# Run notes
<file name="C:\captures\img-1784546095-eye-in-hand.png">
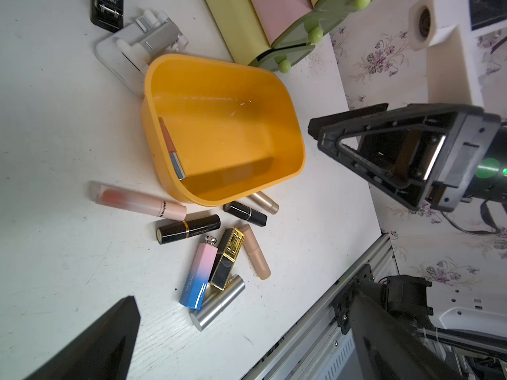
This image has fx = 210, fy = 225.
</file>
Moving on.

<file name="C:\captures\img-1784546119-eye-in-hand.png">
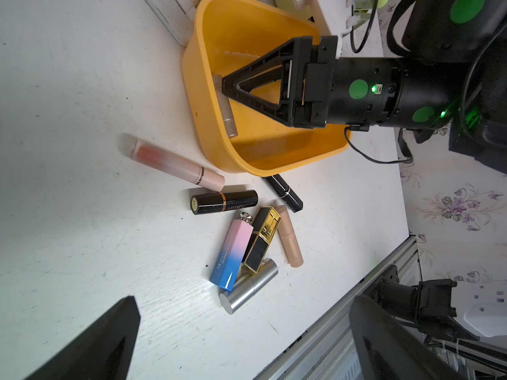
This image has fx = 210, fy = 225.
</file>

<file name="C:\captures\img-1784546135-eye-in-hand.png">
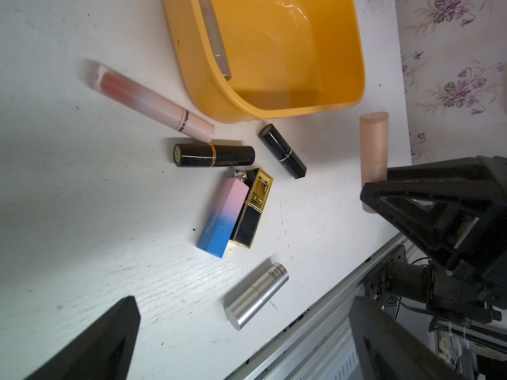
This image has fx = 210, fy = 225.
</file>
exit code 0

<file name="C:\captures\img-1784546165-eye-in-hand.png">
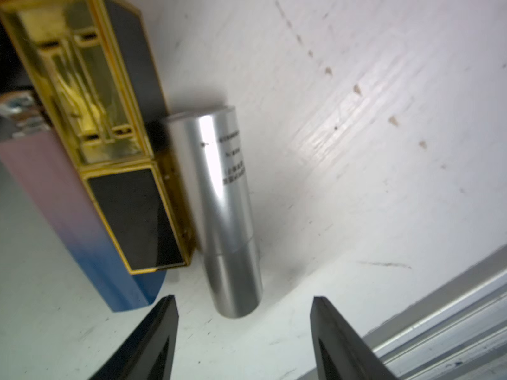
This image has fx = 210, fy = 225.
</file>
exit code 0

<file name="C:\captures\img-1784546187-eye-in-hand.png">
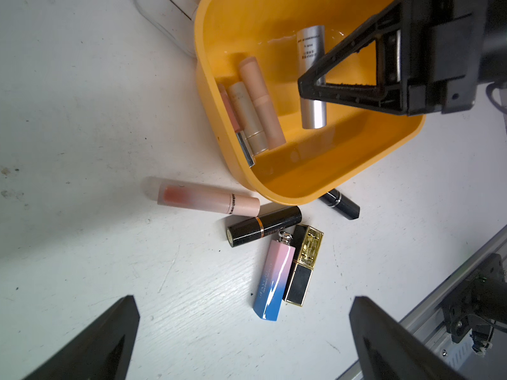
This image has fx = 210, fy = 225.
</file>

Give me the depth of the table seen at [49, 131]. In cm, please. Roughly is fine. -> 16
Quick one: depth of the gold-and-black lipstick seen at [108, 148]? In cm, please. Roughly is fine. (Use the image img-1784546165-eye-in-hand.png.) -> 6
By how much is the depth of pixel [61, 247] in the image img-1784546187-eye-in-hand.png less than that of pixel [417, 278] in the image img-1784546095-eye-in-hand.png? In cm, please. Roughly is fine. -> 29
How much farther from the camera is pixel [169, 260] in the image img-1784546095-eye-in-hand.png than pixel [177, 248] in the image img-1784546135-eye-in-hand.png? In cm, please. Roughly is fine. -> 7
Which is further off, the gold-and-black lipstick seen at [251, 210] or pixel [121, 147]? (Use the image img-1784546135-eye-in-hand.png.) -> gold-and-black lipstick seen at [251, 210]
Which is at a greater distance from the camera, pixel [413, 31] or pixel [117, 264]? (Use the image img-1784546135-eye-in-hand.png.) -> pixel [413, 31]
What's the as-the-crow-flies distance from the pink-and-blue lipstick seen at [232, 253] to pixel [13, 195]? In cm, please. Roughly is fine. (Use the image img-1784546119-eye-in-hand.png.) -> 18
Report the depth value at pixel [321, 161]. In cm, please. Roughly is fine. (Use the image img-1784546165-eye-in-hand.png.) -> 8
